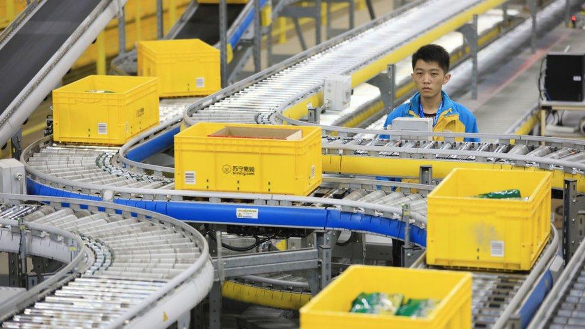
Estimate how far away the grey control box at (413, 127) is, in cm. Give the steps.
Edge pixels: (390, 127), (432, 129)
True span ≈ 29.2 cm
Apparent span = √((432 − 390)² + (129 − 127)²) = 42 px
Focal length ≈ 1080 px
Depth = focal length × true span ÷ apparent span = 1080 × 29.2 ÷ 42 = 750.9 cm
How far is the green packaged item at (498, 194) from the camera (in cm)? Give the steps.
Edge pixels: (475, 196), (521, 194)
True span ≈ 23.6 cm
Apparent span = √((521 − 475)² + (196 − 194)²) = 46 px
Depth = focal length × true span ÷ apparent span = 1080 × 23.6 ÷ 46 = 554.1 cm
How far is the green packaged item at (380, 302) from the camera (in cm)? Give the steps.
Edge pixels: (352, 301), (401, 304)
True span ≈ 19.2 cm
Apparent span = √((401 − 352)² + (304 − 301)²) = 49 px
Depth = focal length × true span ÷ apparent span = 1080 × 19.2 ÷ 49 = 423.2 cm
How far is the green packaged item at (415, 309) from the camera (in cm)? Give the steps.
Edge pixels: (397, 309), (433, 308)
True span ≈ 13.5 cm
Apparent span = √((433 − 397)² + (309 − 308)²) = 36 px
Depth = focal length × true span ÷ apparent span = 1080 × 13.5 ÷ 36 = 405.0 cm
